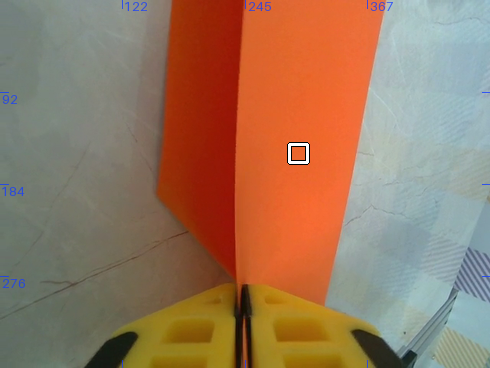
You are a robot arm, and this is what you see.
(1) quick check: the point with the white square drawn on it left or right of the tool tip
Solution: right
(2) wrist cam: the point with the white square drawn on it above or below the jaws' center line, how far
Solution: up: 3.1 centimeters
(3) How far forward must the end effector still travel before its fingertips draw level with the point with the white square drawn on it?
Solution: 4.5 centimeters
